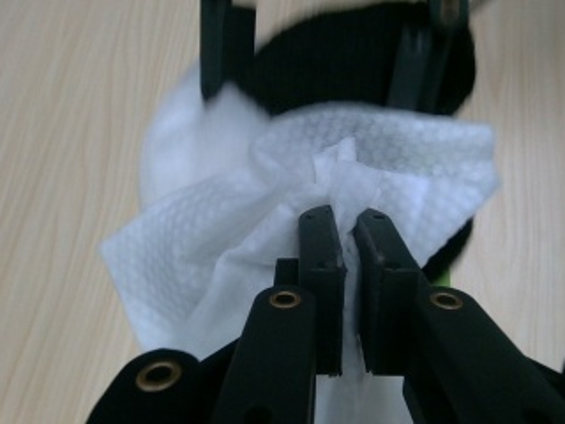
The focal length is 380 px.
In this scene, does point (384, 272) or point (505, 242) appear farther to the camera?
point (505, 242)

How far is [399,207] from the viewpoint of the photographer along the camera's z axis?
0.095 meters

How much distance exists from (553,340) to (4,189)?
390mm

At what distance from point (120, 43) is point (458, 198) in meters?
0.340

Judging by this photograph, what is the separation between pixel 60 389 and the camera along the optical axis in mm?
247

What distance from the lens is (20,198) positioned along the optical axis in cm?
30.6

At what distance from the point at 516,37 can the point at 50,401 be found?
389 millimetres

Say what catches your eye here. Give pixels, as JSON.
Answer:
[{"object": "wet wipe", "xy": [242, 239]}, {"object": "plush toy", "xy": [348, 71]}]

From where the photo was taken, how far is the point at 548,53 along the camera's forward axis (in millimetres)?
246

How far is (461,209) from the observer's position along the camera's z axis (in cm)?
9.1

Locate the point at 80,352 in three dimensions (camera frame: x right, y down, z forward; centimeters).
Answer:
(-12.9, 9.0, 25.2)

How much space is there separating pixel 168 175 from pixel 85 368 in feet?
0.620

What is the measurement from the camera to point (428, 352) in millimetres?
62

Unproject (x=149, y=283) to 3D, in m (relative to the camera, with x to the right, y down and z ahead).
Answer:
(-0.038, 0.020, 0.111)

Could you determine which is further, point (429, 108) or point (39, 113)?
point (39, 113)

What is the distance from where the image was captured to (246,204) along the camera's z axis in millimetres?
109

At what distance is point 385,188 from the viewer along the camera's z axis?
0.097 metres

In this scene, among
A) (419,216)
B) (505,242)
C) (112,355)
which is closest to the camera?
(419,216)
